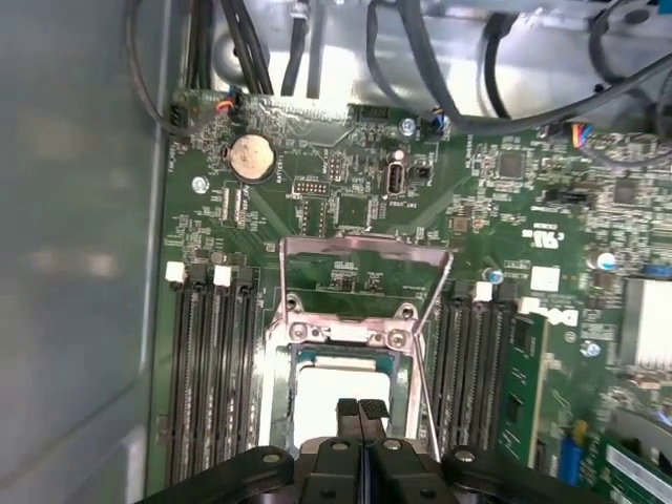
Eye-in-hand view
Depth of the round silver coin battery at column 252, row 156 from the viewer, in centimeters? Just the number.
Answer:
19.2
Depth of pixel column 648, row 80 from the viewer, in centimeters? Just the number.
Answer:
19.7
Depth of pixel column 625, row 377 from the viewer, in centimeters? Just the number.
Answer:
20.8
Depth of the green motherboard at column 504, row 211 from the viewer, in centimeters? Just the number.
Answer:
20.3
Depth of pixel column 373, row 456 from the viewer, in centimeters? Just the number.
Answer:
11.0
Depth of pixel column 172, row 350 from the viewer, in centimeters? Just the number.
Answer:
19.8
